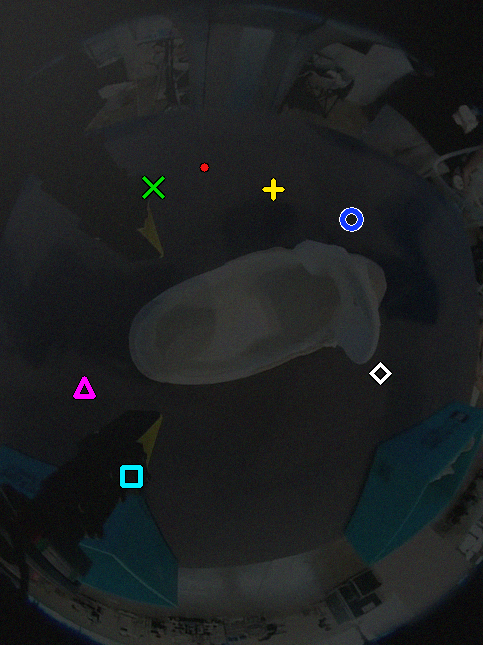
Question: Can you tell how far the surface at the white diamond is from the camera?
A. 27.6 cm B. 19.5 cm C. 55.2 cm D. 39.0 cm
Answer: A

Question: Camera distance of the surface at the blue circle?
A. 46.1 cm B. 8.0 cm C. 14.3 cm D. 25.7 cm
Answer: D

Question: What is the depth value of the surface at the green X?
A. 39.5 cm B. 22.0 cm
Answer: B

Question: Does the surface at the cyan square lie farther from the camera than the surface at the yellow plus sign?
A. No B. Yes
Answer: A

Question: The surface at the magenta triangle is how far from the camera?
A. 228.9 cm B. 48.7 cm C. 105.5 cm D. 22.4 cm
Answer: D

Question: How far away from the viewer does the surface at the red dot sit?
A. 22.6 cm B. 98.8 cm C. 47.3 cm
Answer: A

